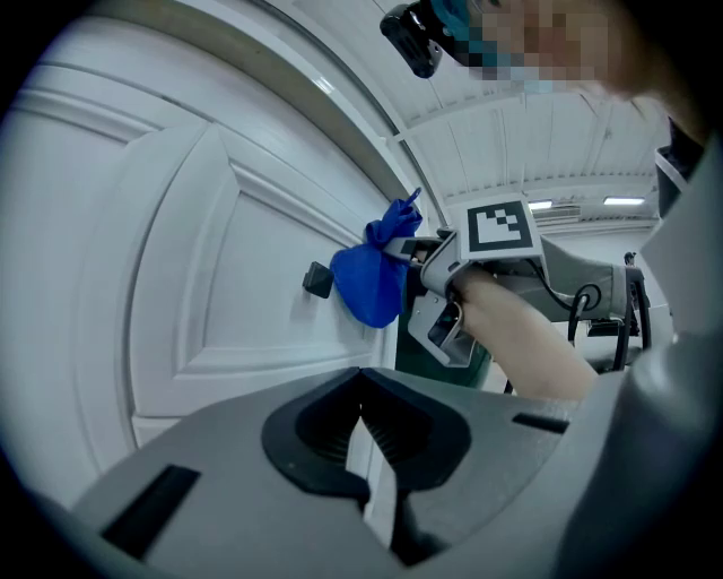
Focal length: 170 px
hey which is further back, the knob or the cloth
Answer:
The cloth
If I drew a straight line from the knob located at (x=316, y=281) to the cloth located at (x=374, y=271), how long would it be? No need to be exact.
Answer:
9 centimetres
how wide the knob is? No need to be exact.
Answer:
3 centimetres
